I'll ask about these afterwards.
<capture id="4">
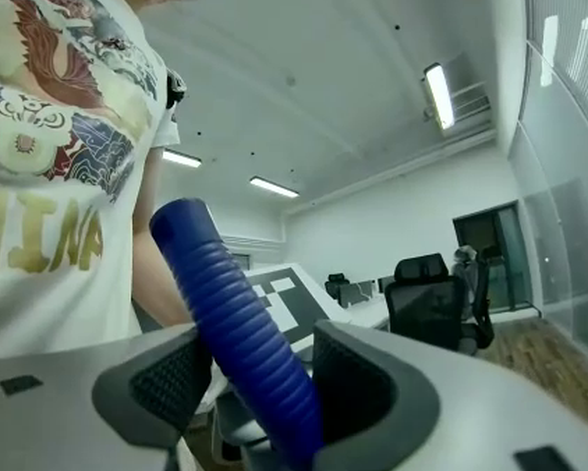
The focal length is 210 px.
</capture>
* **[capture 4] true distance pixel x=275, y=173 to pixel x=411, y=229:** 11 feet.
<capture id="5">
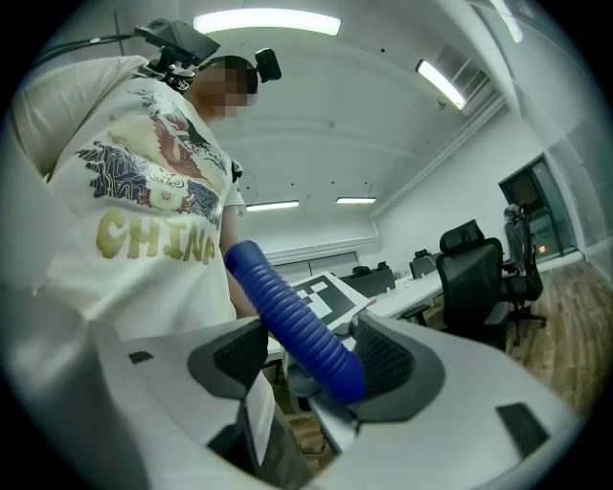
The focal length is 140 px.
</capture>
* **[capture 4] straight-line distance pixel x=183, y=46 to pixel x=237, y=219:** 13 feet.
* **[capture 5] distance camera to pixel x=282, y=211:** 16 feet.
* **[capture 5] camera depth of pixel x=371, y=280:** 5 feet.
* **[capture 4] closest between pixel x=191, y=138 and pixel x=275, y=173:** Pixel x=191, y=138.
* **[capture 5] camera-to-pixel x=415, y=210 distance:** 12 feet.
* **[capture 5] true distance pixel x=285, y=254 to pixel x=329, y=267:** 5 feet.
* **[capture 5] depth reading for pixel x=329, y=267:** 17 feet.
